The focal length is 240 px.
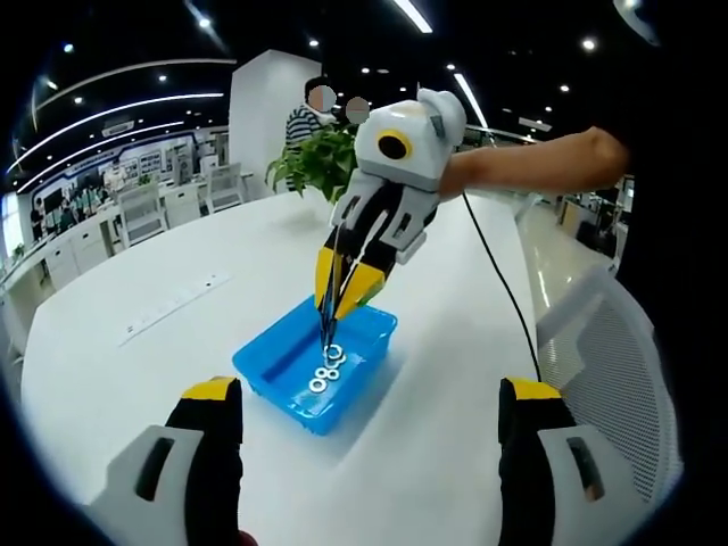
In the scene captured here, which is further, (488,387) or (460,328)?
(460,328)

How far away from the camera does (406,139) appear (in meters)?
0.15

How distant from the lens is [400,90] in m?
3.93

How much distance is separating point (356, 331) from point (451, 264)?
0.32 m

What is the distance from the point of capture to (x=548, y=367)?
287mm

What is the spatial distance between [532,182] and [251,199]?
10.150 ft

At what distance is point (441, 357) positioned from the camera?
0.985 feet

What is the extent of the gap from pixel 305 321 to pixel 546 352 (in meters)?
0.40

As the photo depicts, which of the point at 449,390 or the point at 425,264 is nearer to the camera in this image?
the point at 449,390

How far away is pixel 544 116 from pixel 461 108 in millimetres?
5990

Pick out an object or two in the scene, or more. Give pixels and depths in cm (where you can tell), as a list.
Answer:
- thin metal tweezers [329,322]: 18.4 cm
- small silver washer [333,350]

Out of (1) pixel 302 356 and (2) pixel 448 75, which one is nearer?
(1) pixel 302 356

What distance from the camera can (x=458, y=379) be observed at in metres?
0.27

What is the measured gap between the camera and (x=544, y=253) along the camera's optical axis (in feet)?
9.28

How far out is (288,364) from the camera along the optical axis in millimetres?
273

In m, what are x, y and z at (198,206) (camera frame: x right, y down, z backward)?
(-1.763, -0.700, -1.960)

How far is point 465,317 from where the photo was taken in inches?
14.78

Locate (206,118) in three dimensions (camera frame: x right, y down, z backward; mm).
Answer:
(-3547, -3391, -3512)
